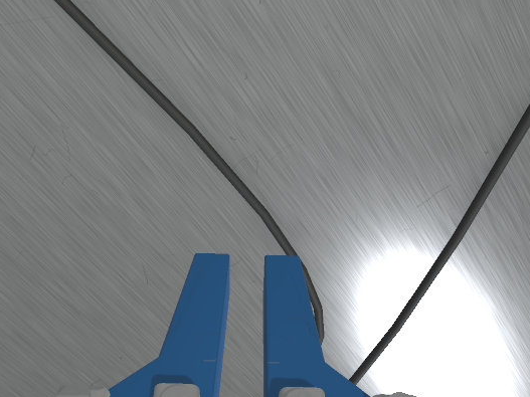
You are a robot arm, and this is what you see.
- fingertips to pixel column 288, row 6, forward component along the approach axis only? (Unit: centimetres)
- About 5.3 centimetres along the axis.
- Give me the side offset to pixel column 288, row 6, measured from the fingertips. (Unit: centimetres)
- Maybe 1.1 centimetres to the right.
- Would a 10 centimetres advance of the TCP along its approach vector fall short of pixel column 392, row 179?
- no
